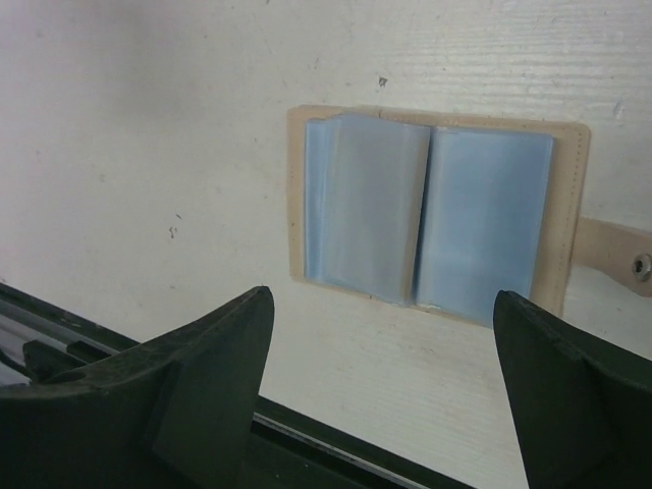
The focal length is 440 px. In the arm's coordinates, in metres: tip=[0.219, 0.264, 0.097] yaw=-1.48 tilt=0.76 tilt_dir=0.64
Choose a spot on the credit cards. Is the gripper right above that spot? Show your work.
Credit cards: at (482, 218)
Where the gripper would land: (459, 243)
Error right in the image ≈ 0.010 m
Error up in the image ≈ 0.014 m
Image right, in the arm's axes = (cos(yaw), sin(yaw)) = (cos(-1.48), sin(-1.48)) = (0.091, -0.996)
Image up, in the arm's axes = (-sin(yaw), cos(yaw)) = (0.996, 0.091)
Move = error right × image right + error up × image up = 0.010 × (0.091, -0.996) + 0.014 × (0.996, 0.091) = (0.015, -0.009) m
Goal = tip + move = (0.219, 0.264) + (0.015, -0.009) = (0.234, 0.255) m
Distance to move = √(0.015² + (-0.009)²) = 0.017 m
Lined up (within 0.02 m)? 0.017 < 0.02, so yes
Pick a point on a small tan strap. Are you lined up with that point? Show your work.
Small tan strap: at (614, 254)
Where the gripper would land: (459, 243)
Error right in the image ≈ 0.070 m
Error up in the image ≈ 0.006 m (as if seen from straight overhead; perspective puts the point's pixel below the landing spot)
Image right, in the arm's axes = (cos(yaw), sin(yaw)) = (cos(-1.48), sin(-1.48)) = (0.091, -0.996)
Image up, in the arm's axes = (-sin(yaw), cos(yaw)) = (0.996, 0.091)
Move = error right × image right + error up × image up = 0.070 × (0.091, -0.996) + 0.006 × (0.996, 0.091) = (0.012, -0.069) m
Goal = tip + move = (0.219, 0.264) + (0.012, -0.069) = (0.231, 0.195) m
Distance to move = √(0.012² + (-0.069)²) = 0.070 m
Lined up (within 0.02 m)? 0.070 ≥ 0.02, so no
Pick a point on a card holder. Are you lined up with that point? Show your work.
Card holder: at (569, 195)
Where the gripper would land: (459, 243)
Error right in the image ≈ 0.049 m
Error up in the image ≈ 0.028 m
Image right, in the arm's axes = (cos(yaw), sin(yaw)) = (cos(-1.48), sin(-1.48)) = (0.091, -0.996)
Image up, in the arm's axes = (-sin(yaw), cos(yaw)) = (0.996, 0.091)
Move = error right × image right + error up × image up = 0.049 × (0.091, -0.996) + 0.028 × (0.996, 0.091) = (0.032, -0.046) m
Goal = tip + move = (0.219, 0.264) + (0.032, -0.046) = (0.251, 0.218) m
Distance to move = √(0.032² + (-0.046)²) = 0.056 m
Lined up (within 0.02 m)? 0.056 ≥ 0.02, so no
